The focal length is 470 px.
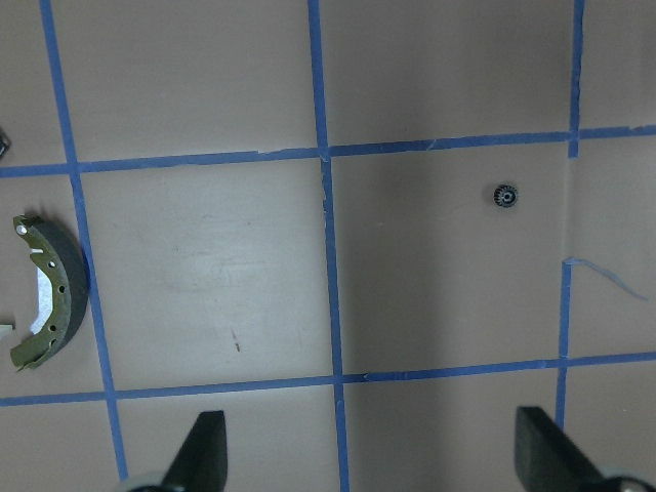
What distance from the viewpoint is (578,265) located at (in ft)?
1.469

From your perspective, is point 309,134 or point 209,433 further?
point 309,134

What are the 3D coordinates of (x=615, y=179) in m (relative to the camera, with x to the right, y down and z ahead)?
(0.257, -0.059, 0.430)

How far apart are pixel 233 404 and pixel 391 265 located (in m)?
0.207

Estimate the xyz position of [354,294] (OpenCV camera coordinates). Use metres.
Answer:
(0.020, 0.047, 0.445)

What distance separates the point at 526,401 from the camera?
1.576ft

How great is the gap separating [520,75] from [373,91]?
0.414 feet

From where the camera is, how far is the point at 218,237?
427mm

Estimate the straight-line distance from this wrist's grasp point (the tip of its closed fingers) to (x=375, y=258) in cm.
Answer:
28.2

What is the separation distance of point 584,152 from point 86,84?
0.433 m

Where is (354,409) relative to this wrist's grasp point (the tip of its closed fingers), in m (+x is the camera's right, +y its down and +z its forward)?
(0.010, 0.106, 0.314)

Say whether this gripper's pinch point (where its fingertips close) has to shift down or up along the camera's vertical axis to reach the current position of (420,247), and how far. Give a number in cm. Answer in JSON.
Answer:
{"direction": "up", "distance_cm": 5.6}

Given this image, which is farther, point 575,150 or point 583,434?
point 583,434

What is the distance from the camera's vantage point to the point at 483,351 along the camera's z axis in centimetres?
46.4

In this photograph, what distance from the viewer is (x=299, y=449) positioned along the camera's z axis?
482mm

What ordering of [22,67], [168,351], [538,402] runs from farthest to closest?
1. [538,402]
2. [168,351]
3. [22,67]

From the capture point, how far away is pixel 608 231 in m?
0.441

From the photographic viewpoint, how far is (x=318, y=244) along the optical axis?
1.419ft

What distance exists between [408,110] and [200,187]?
19.3 cm

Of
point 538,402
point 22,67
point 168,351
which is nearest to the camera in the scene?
point 22,67

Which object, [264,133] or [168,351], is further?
[168,351]

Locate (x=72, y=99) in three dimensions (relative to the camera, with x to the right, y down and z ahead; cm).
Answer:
(-21.7, -12.1, 39.5)

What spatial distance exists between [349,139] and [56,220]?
0.267 metres

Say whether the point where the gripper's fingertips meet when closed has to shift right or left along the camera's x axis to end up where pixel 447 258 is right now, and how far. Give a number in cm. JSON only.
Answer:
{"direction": "right", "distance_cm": 9.5}

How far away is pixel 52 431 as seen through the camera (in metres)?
0.467

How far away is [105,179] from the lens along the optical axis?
0.411 m

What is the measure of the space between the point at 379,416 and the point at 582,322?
0.220 meters
